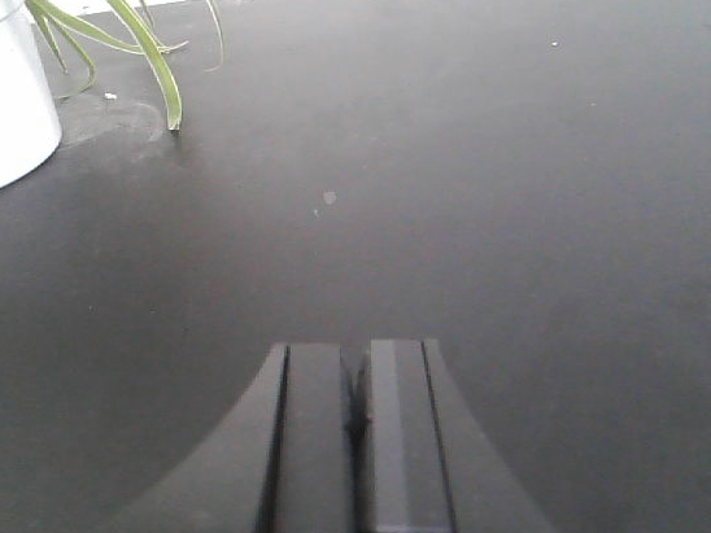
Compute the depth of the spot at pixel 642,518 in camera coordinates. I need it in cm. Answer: Roughly 22.3 cm.
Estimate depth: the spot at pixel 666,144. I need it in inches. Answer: 15.5 in.
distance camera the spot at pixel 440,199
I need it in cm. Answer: The camera is 37.9 cm from the spot at pixel 440,199.
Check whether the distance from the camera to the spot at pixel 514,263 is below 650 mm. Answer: yep
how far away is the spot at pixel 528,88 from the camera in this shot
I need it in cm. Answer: Looks like 47.4 cm.
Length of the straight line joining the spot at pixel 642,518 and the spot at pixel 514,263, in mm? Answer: About 136 mm, straight-line.
